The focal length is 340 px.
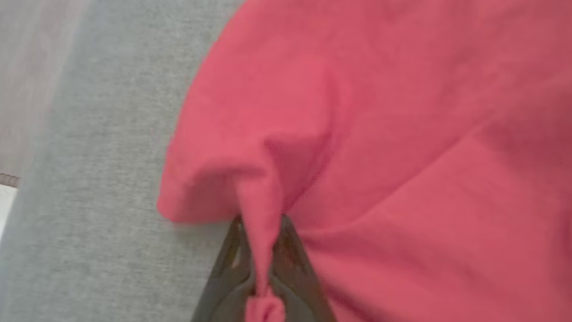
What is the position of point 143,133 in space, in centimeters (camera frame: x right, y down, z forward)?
(-5.2, -1.0, 12.2)

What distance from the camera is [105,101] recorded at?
13.0 cm

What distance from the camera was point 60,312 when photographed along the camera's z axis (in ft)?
0.339

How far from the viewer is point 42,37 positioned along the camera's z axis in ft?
1.880

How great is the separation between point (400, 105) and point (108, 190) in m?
0.106

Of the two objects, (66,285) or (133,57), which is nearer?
(66,285)

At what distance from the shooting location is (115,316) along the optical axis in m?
0.100

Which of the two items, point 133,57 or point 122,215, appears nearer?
point 122,215

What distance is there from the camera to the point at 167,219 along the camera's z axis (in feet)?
0.353

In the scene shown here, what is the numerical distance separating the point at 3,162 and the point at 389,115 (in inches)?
24.06

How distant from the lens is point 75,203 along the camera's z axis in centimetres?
11.6

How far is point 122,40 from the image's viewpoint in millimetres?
140

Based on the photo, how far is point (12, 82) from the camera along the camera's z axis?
54.6cm

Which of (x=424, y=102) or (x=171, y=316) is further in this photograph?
(x=424, y=102)

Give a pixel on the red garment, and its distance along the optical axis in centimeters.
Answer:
(442, 138), 11.4 centimeters

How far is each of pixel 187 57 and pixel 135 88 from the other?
0.93 inches

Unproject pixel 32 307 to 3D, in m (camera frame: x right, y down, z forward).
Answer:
(-0.088, 0.050, 0.105)
